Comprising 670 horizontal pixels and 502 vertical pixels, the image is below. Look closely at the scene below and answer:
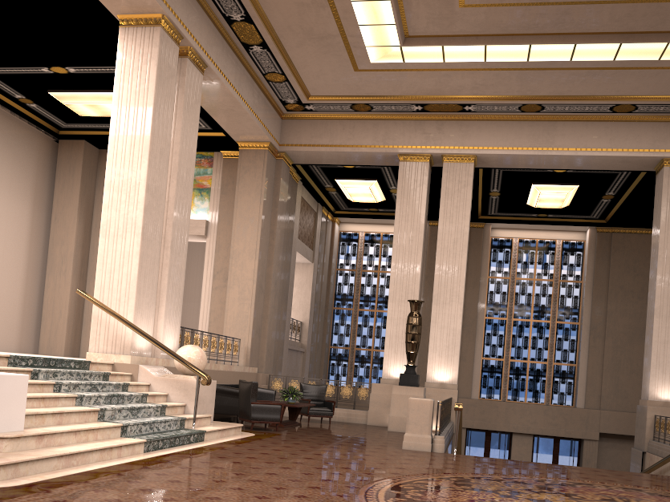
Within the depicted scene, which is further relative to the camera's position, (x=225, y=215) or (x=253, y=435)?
(x=225, y=215)

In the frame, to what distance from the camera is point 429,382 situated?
15.9 m

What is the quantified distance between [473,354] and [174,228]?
13.1 metres

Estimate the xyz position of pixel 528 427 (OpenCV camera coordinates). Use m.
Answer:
(5.96, 5.41, 21.28)

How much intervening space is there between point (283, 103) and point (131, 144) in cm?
633

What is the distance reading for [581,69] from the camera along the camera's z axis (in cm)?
1426

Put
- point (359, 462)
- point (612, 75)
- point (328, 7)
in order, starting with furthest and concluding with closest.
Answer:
point (612, 75), point (328, 7), point (359, 462)

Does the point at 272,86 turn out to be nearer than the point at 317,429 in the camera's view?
No

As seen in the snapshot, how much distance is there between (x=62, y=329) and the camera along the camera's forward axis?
17.2 meters

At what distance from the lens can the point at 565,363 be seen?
2239 cm

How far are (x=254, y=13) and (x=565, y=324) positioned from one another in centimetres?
1453

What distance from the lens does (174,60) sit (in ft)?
39.2

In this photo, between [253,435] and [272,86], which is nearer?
[253,435]

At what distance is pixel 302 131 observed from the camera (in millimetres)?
17477

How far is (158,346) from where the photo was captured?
979cm

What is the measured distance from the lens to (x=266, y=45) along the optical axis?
1417cm

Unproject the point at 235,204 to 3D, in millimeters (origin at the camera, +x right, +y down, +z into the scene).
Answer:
(-2336, -1081, 16899)

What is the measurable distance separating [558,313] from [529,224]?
298cm

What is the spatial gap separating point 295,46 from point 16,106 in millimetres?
6732

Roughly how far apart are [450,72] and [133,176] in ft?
23.0

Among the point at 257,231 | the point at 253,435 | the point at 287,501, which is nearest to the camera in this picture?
the point at 287,501

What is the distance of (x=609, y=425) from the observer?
20.8 m

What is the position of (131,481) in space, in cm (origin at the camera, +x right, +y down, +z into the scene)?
(-173, 194, 576)
